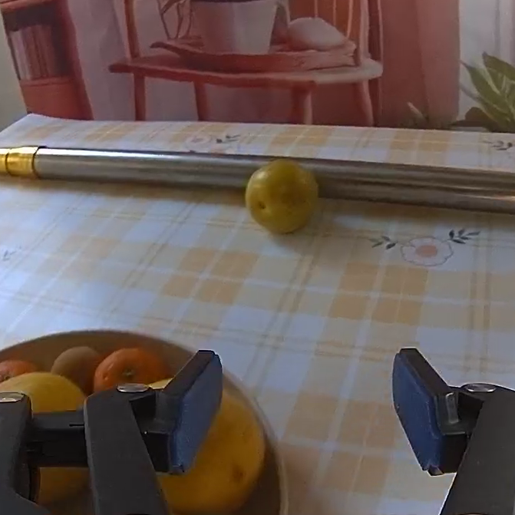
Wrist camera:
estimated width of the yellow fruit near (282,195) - 45 mm.
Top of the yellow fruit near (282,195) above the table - 42 mm.
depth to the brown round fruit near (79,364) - 253 mm.
